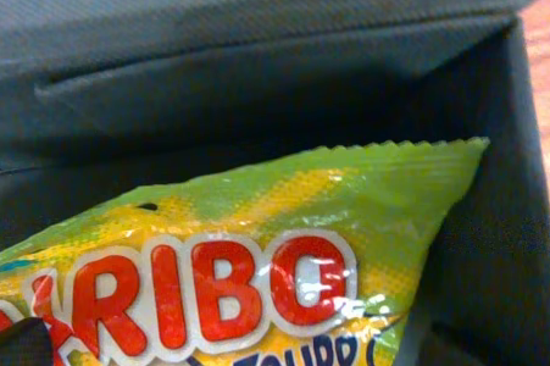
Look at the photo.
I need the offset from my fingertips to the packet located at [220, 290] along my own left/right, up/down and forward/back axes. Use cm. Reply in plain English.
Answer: To get to the packet located at [220, 290]: 0 centimetres left, 2 centimetres up and 0 centimetres back.
